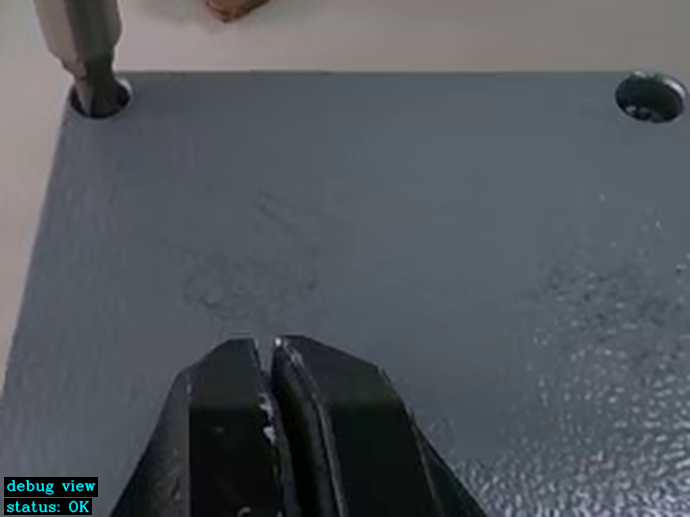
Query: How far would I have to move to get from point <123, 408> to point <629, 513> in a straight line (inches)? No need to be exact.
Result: 2
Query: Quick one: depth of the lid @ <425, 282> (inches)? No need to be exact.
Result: 4
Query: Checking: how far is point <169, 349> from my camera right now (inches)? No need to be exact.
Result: 4
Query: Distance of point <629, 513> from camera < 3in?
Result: No.
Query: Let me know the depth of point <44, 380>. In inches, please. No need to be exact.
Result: 4
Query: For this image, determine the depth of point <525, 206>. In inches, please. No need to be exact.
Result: 5
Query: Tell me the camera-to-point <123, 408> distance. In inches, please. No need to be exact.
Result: 4
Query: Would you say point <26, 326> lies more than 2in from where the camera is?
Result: Yes.
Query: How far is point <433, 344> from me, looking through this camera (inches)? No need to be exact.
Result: 4
